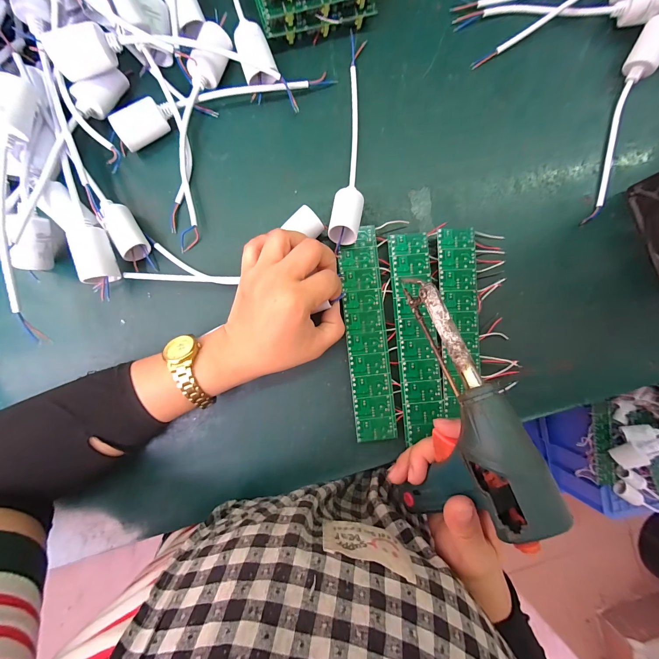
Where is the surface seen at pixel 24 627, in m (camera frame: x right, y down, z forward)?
(-0.178, 0.175, 0.177)

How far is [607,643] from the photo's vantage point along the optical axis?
3.878 feet

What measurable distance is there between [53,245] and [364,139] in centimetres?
30.8

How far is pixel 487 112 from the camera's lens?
0.311 metres

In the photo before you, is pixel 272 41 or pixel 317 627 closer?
pixel 317 627

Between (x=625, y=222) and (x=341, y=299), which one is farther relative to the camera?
(x=625, y=222)

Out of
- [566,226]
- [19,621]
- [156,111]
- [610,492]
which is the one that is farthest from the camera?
[610,492]

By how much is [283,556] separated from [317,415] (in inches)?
5.09

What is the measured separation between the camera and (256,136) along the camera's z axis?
295 millimetres

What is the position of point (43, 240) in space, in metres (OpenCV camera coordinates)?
(-0.245, -0.076, 0.259)

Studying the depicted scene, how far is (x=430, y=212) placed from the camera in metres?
0.307

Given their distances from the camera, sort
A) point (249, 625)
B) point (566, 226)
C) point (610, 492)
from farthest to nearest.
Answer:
point (610, 492), point (566, 226), point (249, 625)

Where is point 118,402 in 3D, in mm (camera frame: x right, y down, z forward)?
(-161, 56, 231)

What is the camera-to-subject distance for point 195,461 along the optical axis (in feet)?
0.947

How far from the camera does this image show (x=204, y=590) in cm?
16.3

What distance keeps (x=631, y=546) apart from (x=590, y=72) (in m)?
1.706

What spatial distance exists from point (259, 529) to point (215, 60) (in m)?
0.383

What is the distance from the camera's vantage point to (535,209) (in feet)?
1.021

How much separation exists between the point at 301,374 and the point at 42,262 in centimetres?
24.8

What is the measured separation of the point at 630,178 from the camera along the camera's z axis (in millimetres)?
317

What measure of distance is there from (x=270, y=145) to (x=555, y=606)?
2081mm

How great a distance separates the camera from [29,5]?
239mm

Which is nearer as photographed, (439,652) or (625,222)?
(439,652)
